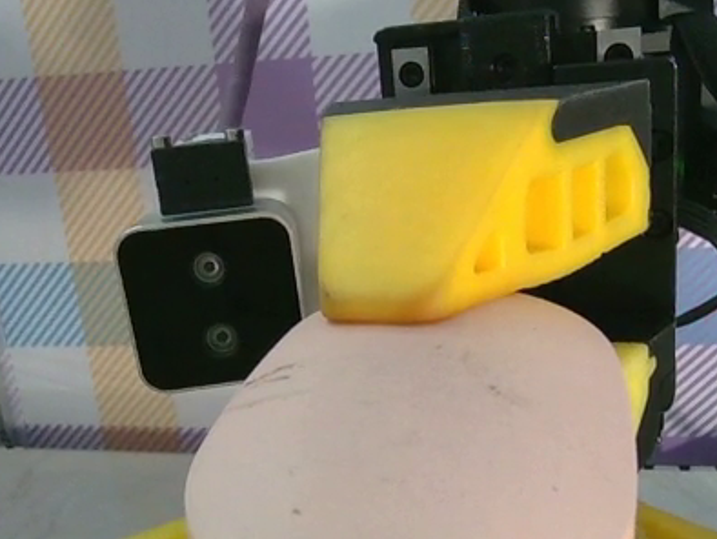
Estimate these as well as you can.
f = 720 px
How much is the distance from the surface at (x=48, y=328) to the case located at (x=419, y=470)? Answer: Approx. 30.1 inches
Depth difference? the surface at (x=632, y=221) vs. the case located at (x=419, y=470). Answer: Approx. 2.2 inches
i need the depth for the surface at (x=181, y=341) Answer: Approx. 6.8 inches
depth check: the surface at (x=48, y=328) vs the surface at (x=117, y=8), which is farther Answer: The surface at (x=48, y=328)
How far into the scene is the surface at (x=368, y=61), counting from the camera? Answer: Approx. 24.0 inches
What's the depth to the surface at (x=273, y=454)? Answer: Approx. 2.4 inches
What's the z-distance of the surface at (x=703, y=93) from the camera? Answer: Approx. 8.3 inches
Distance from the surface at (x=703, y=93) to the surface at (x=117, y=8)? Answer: Approx. 22.3 inches
